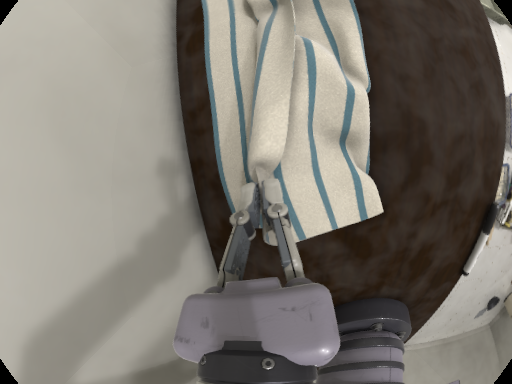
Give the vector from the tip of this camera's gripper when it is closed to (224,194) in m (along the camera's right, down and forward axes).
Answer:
(-0.050, -0.003, 0.139)

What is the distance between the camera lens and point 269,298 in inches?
2.00

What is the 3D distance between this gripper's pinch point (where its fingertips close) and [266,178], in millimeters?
27

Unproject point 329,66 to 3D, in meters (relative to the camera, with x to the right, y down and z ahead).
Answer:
(0.068, -0.115, 0.132)

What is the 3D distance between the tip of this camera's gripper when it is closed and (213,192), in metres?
0.161

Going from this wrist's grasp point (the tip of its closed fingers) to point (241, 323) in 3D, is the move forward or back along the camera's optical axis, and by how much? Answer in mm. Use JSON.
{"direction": "back", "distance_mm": 84}

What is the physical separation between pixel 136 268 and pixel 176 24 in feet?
1.201

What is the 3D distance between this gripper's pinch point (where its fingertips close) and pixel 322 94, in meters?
0.115

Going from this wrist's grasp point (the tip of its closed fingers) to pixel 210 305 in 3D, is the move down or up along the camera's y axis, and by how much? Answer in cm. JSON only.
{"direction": "down", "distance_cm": 3.2}

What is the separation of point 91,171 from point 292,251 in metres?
0.200

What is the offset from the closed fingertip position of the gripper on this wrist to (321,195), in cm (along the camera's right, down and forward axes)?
(6.1, -0.3, 4.7)

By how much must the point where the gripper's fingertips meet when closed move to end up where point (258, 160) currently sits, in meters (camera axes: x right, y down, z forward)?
(-0.002, -0.030, 0.007)

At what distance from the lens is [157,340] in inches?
7.70

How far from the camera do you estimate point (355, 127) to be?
15.1 cm

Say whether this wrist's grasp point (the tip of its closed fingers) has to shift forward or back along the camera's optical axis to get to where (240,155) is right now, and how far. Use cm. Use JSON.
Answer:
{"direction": "forward", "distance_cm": 10.5}

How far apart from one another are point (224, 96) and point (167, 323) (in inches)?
13.90

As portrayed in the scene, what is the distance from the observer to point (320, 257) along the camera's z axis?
0.249m

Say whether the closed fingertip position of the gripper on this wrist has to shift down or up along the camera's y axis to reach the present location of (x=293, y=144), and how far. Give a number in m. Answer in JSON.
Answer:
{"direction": "up", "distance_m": 0.050}

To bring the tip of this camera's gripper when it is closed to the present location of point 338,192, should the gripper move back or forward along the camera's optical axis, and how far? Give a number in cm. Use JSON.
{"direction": "forward", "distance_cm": 4.8}

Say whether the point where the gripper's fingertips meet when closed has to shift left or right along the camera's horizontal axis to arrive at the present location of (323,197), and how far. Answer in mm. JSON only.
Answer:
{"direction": "right", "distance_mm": 63}
